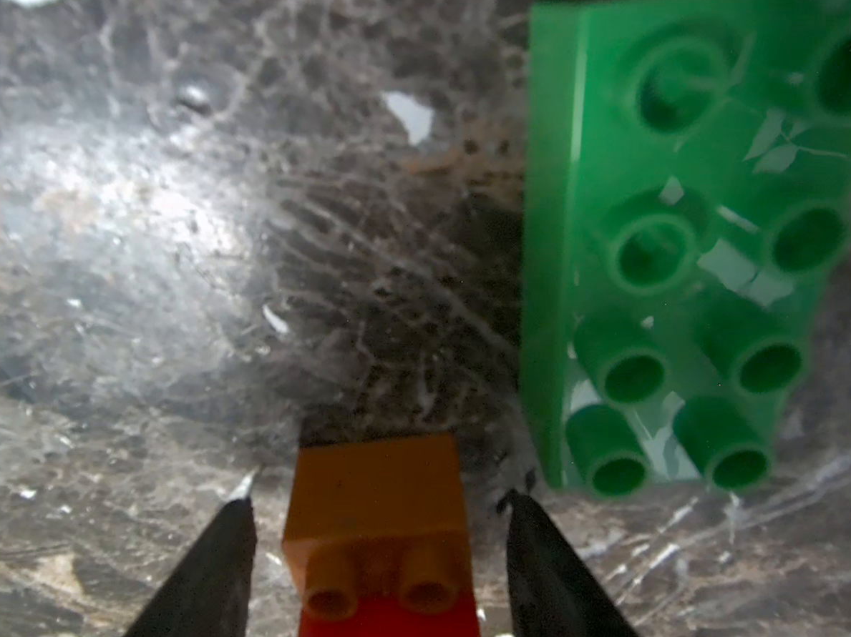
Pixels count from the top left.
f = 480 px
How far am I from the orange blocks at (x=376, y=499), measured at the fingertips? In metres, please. About 0.014 metres
